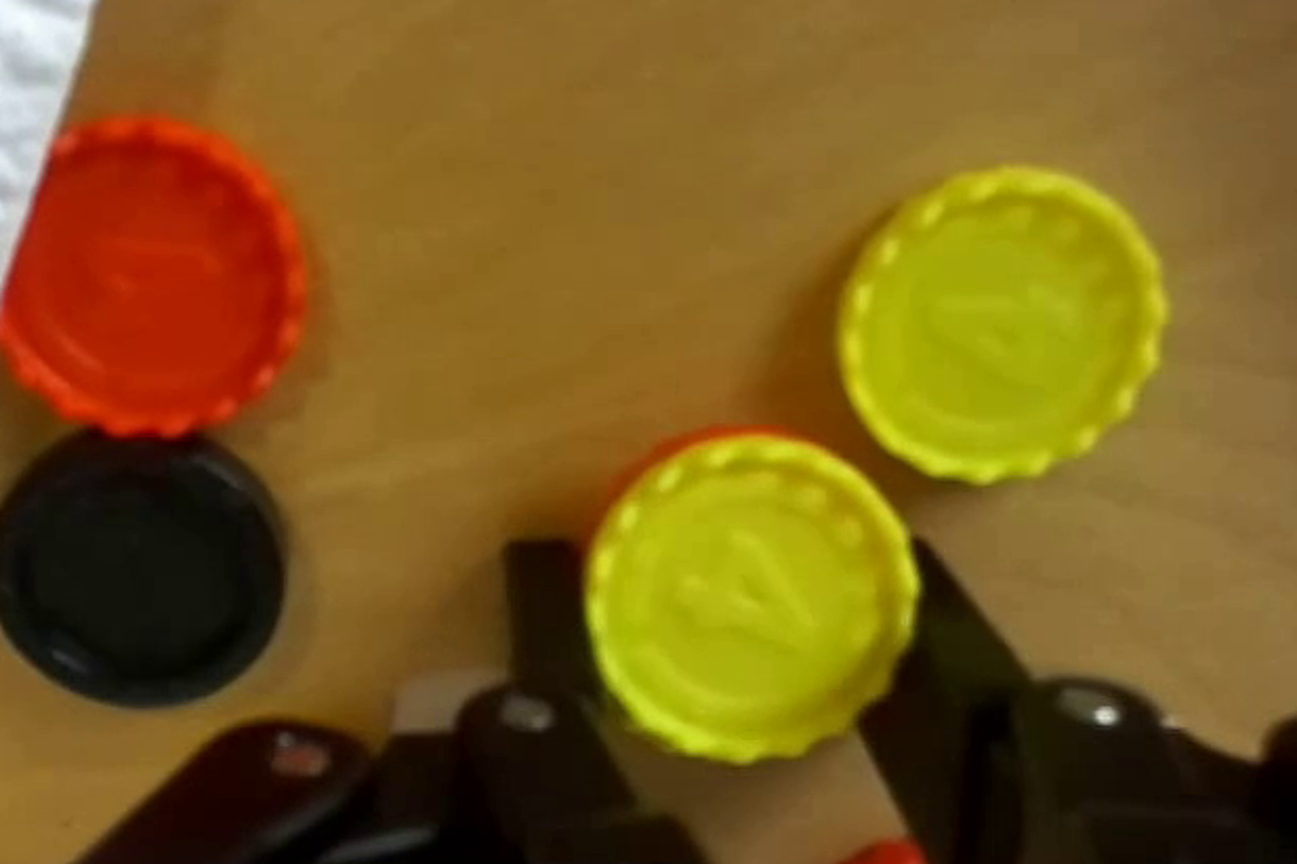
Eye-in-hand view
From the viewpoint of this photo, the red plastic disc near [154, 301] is 0.152 m away.
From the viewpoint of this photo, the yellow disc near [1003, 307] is 0.153 m away.
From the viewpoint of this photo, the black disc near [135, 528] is 0.161 m away.
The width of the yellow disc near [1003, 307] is 0.032 m.
